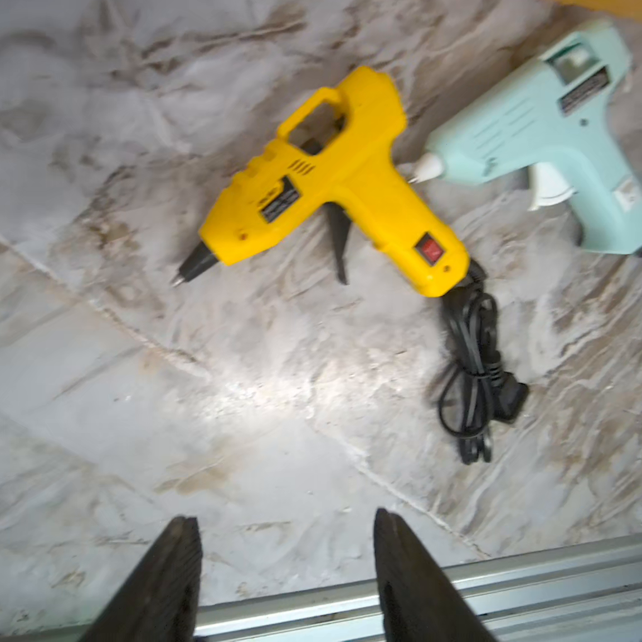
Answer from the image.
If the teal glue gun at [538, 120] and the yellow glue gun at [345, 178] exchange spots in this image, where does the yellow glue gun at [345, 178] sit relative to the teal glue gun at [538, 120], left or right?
right
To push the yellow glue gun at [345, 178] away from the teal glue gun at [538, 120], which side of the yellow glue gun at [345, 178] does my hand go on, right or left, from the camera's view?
right
